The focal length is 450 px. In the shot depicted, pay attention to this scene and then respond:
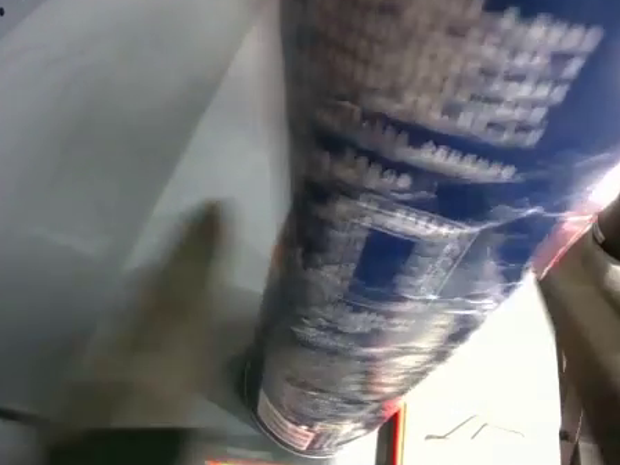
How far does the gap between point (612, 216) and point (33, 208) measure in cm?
54.1

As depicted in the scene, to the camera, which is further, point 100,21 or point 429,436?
point 100,21

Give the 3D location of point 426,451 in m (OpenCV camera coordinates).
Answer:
(0.054, 0.100, 0.204)

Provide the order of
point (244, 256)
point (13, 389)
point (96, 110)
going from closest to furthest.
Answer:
point (13, 389)
point (244, 256)
point (96, 110)

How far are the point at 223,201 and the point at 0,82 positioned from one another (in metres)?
0.169

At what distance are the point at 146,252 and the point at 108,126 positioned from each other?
0.324 ft

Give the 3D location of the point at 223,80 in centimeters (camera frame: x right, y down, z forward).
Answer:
(-6.1, -10.7, 32.9)

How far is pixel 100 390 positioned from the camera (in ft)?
0.643

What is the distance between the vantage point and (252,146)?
0.961 feet

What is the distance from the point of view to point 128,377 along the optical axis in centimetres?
20.1

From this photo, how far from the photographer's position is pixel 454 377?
0.748ft

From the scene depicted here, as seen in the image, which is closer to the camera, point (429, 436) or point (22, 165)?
point (429, 436)

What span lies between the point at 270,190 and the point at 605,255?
0.429 m

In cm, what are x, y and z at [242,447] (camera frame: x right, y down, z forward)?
(-2.7, 8.9, 18.9)

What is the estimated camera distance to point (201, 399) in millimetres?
198

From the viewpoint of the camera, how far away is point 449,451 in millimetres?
207

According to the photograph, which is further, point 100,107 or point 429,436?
point 100,107

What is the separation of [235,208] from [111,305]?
0.082 meters

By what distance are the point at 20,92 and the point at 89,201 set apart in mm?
105

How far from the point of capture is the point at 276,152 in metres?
0.291

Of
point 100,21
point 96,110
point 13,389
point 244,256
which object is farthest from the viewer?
point 100,21

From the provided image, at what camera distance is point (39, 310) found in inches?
8.40

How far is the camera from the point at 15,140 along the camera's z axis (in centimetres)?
27.2
